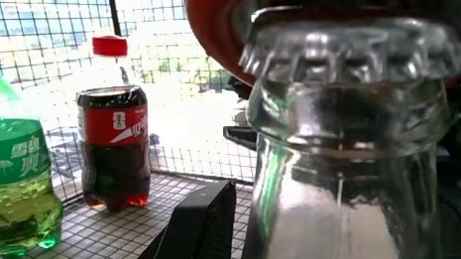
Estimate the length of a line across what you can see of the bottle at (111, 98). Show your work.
True size ≈ 16.3 cm
Edges: (108, 36), (118, 209)
Size in the image = √((118 − 108)² + (209 − 36)²) = 173 px
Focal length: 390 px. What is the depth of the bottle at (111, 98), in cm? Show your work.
Depth = focal length × true size / size in the image = 390 × 16.3 / 173 = 36.7 cm
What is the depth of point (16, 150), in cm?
27.4
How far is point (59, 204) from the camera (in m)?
0.327
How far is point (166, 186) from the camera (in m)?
0.437
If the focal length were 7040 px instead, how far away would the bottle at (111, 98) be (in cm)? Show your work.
Depth = focal length × true size / size in the image = 7040 × 16.3 / 173 = 663.3 cm
